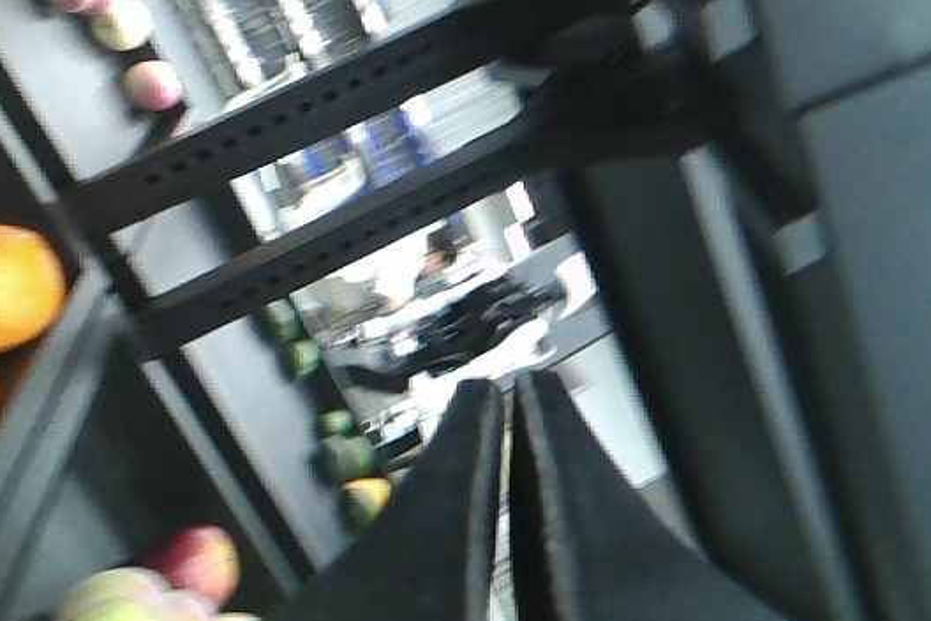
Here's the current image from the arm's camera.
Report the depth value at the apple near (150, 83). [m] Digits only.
1.40

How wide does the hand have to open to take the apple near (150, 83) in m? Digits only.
0.09

